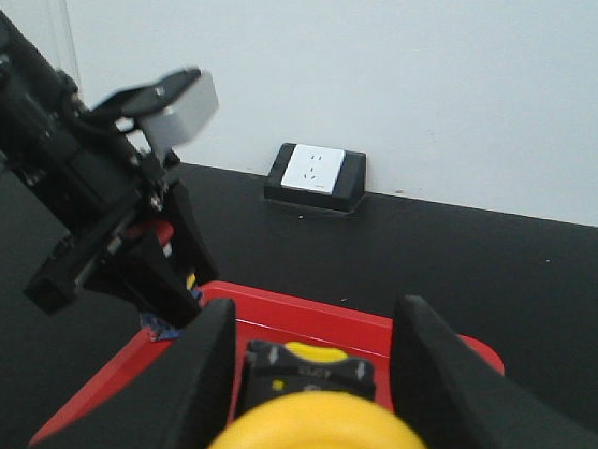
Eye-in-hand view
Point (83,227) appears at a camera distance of 31 cm.
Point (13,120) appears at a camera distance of 28 cm.
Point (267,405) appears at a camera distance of 9 cm.
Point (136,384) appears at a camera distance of 8 cm.
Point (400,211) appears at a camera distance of 83 cm.
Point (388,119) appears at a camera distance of 83 cm.
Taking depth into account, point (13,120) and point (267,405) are 26 cm apart.
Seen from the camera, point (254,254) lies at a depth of 72 cm.
